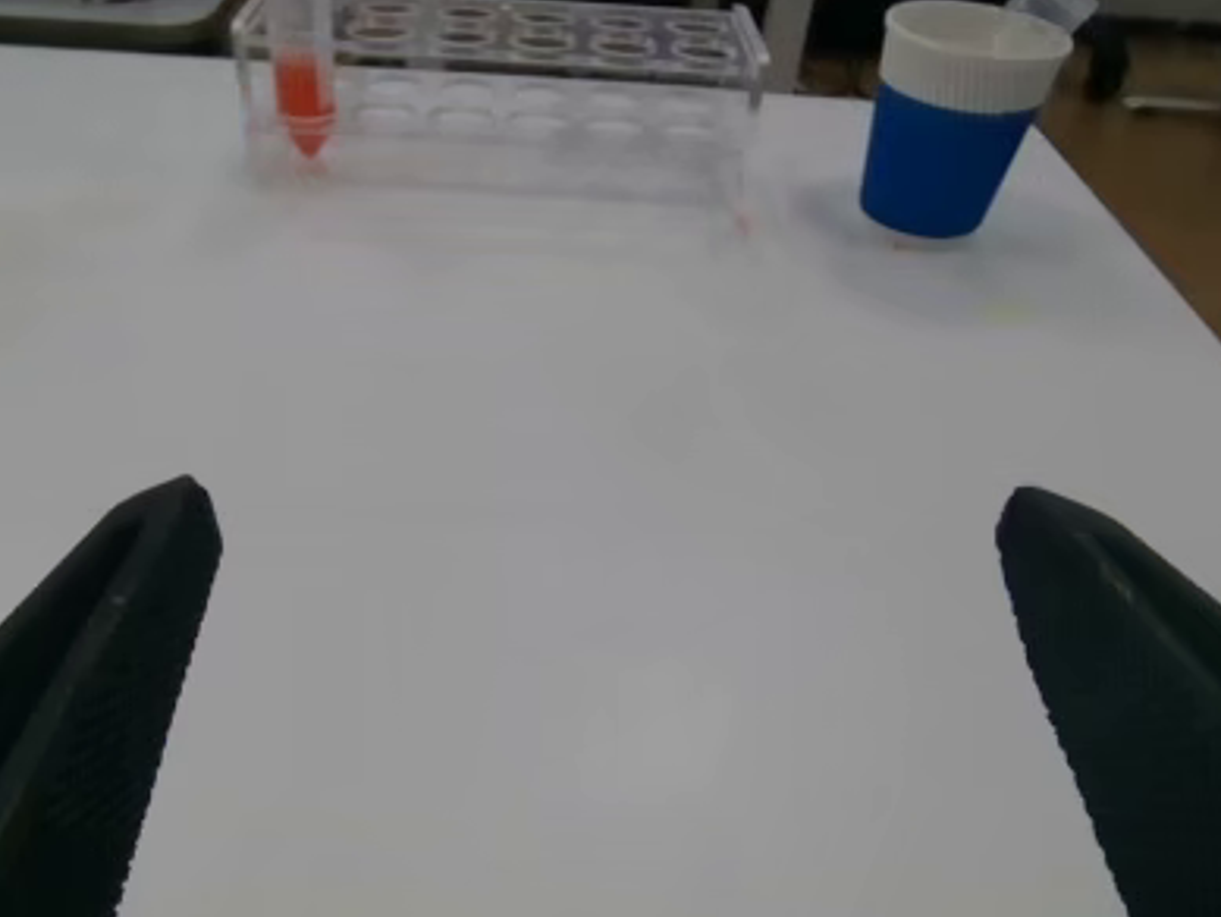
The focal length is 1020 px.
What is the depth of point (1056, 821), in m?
0.265
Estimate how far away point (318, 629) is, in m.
0.299
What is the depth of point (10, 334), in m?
0.399
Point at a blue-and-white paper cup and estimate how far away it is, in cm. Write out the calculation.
Pixel: (974, 58)
Edges: (876, 110), (1025, 132)
Apparent size = √((1025 - 876)² + (132 - 110)²) = 151 px
Actual size ≈ 6.4 cm
Distance from the camera = focal length × actual size / apparent size = 1020 × 6.4 / 151 = 43.2 cm
